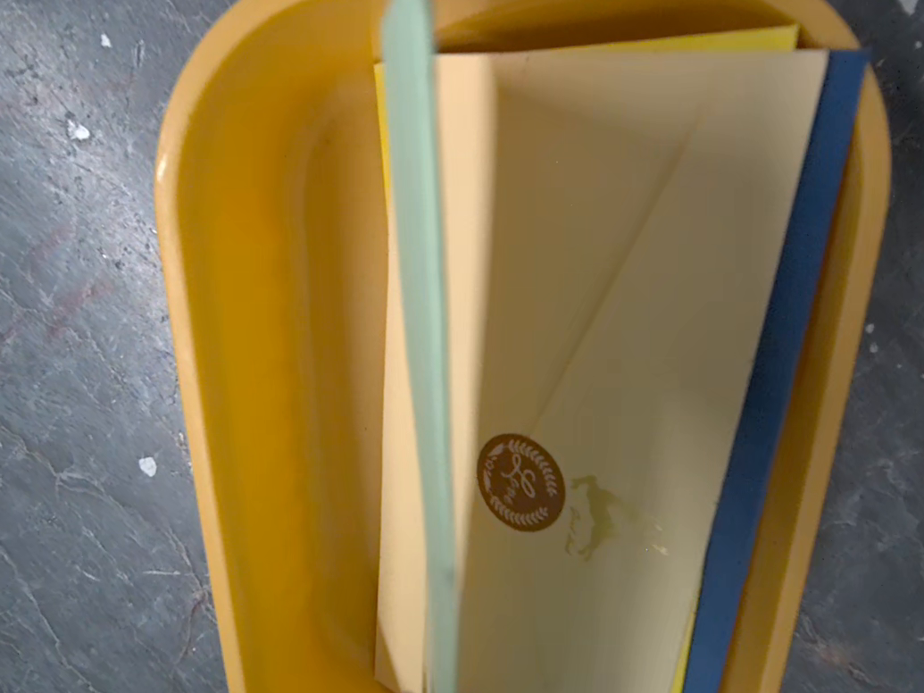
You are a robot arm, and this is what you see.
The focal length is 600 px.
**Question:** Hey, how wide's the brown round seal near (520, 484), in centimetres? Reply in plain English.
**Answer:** 2.8 cm or so.

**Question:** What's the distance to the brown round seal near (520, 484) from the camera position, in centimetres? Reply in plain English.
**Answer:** Its depth is about 17.4 cm.

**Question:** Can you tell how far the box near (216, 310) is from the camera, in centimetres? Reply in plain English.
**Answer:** It's roughly 15.7 cm from the lens.

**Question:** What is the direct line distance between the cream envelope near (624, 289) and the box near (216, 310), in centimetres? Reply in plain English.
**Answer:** Around 10.4 cm, point to point.

